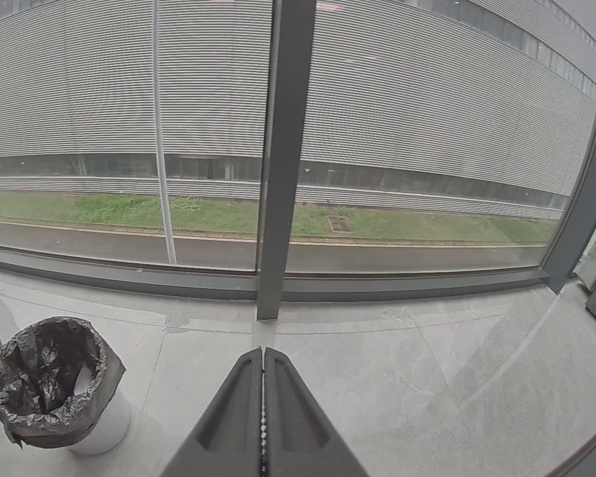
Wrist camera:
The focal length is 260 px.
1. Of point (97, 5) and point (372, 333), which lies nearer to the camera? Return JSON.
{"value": "point (97, 5)"}
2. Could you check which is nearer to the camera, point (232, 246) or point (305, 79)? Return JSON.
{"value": "point (305, 79)"}
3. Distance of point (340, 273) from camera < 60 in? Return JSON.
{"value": true}
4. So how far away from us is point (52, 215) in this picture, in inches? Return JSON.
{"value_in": 26.0}
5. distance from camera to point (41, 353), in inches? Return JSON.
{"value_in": 13.6}
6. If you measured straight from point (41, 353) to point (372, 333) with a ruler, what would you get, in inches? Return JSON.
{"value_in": 32.8}
